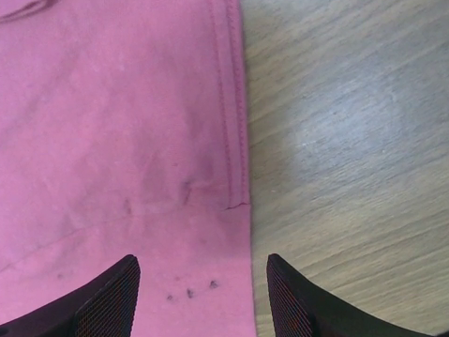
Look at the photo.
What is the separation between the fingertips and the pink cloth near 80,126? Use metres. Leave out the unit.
0.09

